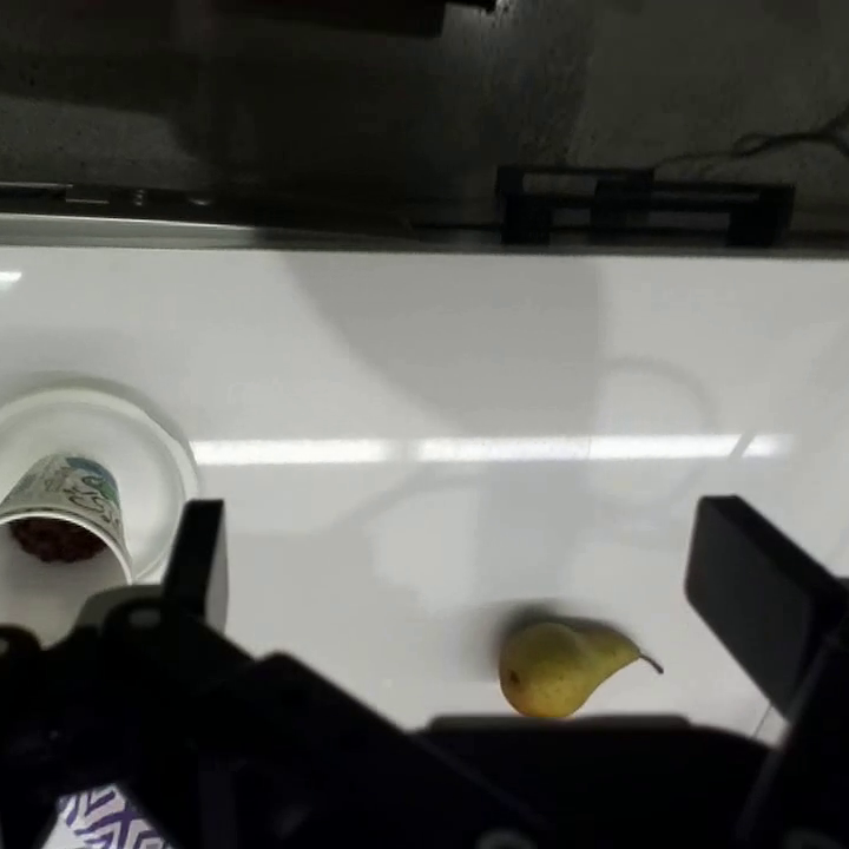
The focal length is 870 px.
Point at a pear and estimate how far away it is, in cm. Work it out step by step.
Location: (561, 658)
Edges: (556, 622), (589, 695)
Span in the image = sqrt((589 - 556)^2 + (695 - 622)^2) = 80 px
Actual span: about 5.3 cm
Distance = focal length * actual span / span in the image = 870 * 5.3 / 80 = 57.6 cm
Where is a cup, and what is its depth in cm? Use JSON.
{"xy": [43, 555], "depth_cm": 52.2}
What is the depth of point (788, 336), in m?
0.568
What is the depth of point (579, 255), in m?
0.534
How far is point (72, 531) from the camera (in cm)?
52.5
